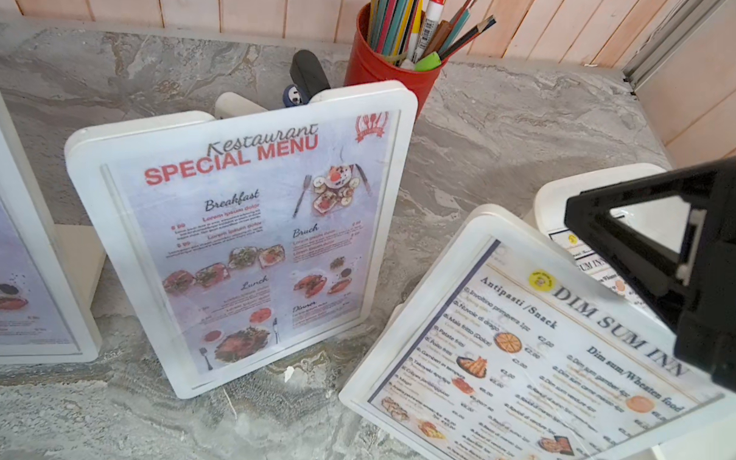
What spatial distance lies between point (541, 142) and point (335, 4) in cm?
31.6

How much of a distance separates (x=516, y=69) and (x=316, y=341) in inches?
19.17

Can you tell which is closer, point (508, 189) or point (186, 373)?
point (186, 373)

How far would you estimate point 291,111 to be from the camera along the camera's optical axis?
19.5 cm

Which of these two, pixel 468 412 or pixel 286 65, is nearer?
pixel 468 412

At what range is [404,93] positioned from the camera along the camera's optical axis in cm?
22.1

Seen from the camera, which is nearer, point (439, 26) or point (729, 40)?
point (439, 26)

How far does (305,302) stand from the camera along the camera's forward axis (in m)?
0.304

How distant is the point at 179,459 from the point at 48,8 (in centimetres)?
45.0

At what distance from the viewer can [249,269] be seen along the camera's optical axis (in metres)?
0.252

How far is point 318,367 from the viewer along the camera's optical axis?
13.73 inches

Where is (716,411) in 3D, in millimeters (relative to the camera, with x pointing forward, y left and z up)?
(197, -177, -86)

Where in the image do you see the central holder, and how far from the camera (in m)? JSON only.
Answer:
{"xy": [254, 230], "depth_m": 0.233}

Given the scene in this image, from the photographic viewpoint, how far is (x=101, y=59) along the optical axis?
43.2 centimetres

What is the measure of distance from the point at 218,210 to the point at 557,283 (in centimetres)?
17.2

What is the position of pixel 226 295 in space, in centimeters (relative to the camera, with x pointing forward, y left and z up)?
(25.6, 8.8, -3.9)

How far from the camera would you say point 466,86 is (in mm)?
562

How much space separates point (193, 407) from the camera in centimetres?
31.3
